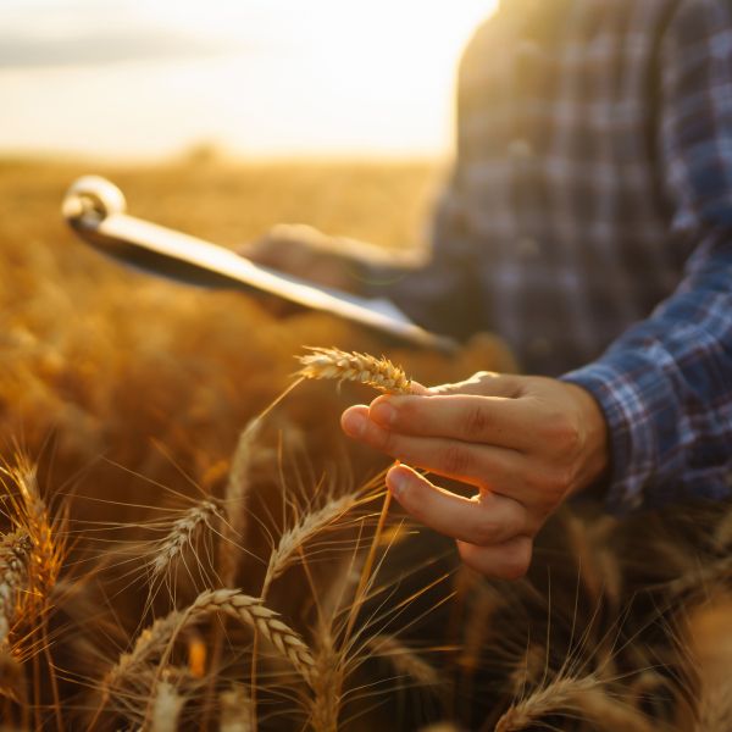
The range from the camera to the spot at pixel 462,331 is 39.4 in.
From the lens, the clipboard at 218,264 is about 28.0 in away.
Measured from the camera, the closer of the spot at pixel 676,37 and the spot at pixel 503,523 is the spot at pixel 503,523.
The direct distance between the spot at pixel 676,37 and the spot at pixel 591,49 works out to 4.1 in.
